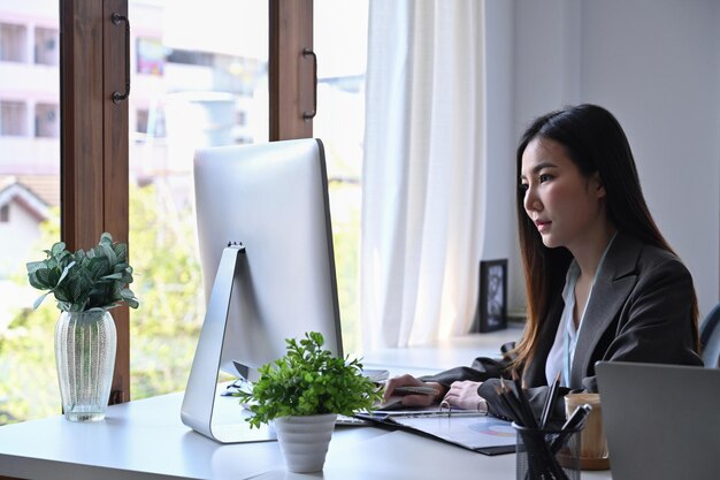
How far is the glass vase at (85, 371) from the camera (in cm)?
194.4
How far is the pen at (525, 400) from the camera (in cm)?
137.9
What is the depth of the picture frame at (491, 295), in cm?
385.6
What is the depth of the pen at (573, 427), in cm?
138.3
